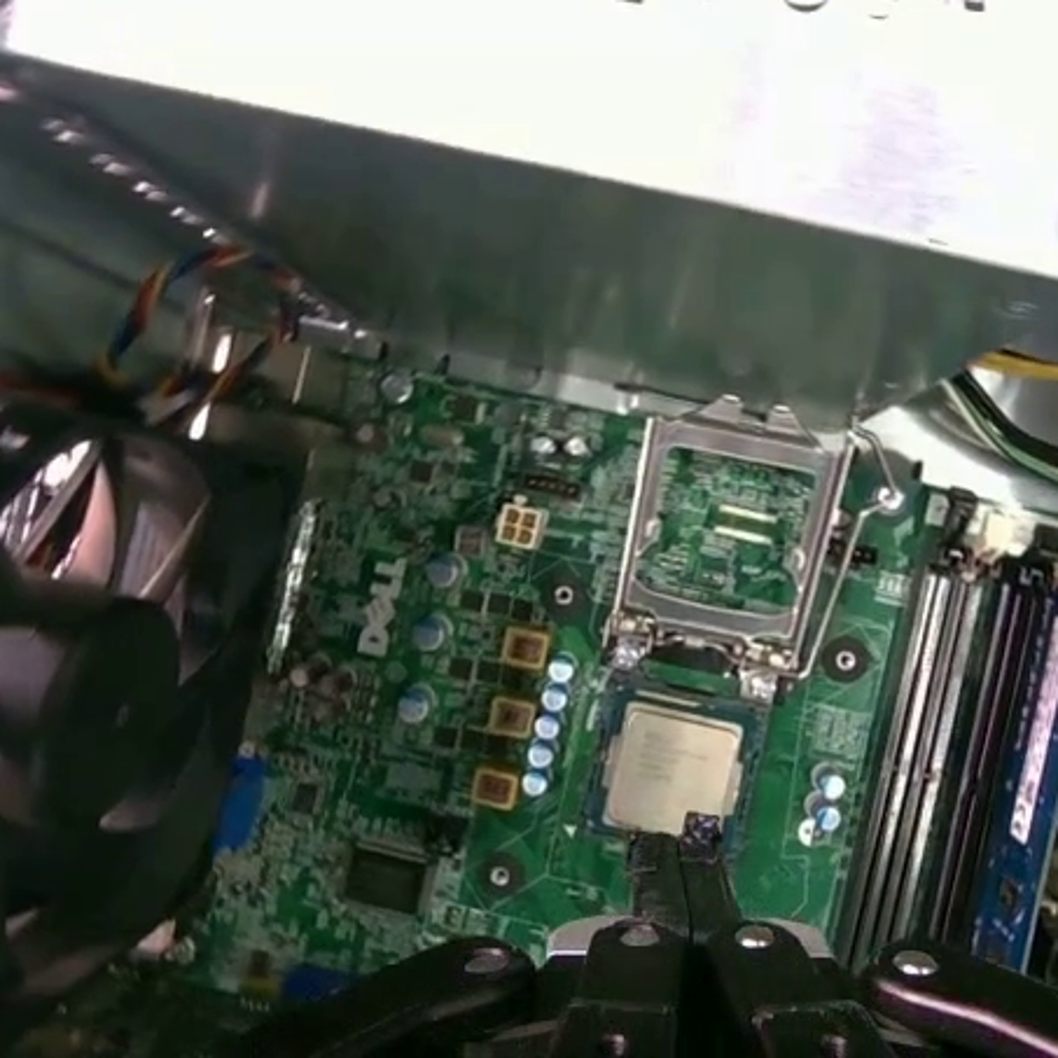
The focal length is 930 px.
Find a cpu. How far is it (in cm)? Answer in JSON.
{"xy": [671, 764], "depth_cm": 23.6}
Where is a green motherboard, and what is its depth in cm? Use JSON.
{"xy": [440, 711], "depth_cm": 24.5}
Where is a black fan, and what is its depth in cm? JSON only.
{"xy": [17, 711], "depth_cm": 13.1}
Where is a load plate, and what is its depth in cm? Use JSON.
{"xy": [746, 428], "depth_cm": 21.9}
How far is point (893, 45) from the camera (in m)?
0.102
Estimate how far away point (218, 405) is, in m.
0.216
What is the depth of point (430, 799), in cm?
24.4
